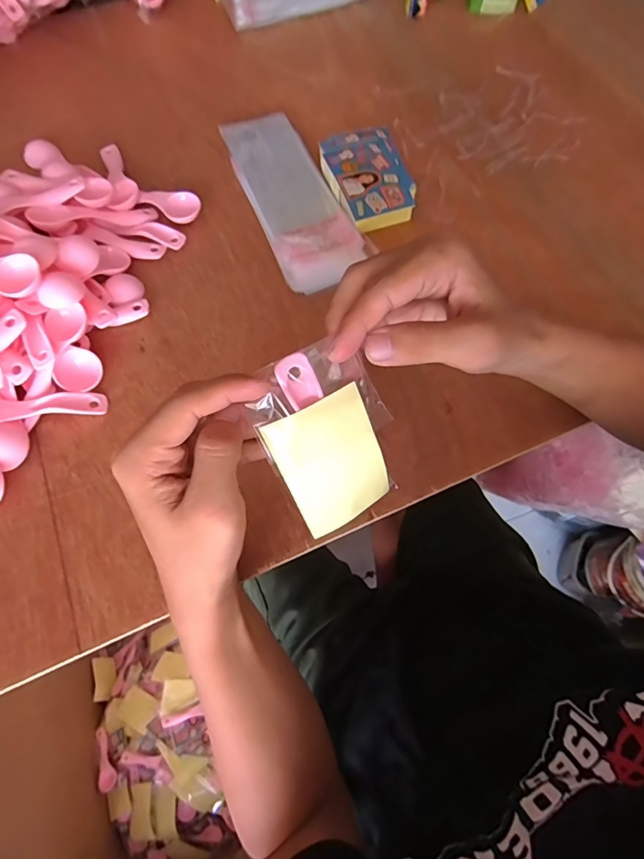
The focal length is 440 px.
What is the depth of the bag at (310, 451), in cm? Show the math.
Opposite edges: (286, 355), (366, 510)
Real size ~ 10.2 cm
Size in pixels = sqrt((366 - 286)**2 + (510 - 355)**2) = 174 px
Distance = focal length * real size / size in pixels = 440 * 10.2 / 174 = 25.8 cm
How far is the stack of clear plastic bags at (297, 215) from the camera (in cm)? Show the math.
Opposite edges: (228, 124), (336, 284)
Real size ~ 19.3 cm
Size in pixels = sqrt((336 - 228)**2 + (284 - 124)**2) = 193 px
Distance = focal length * real size / size in pixels = 440 * 19.3 / 193 = 44.0 cm
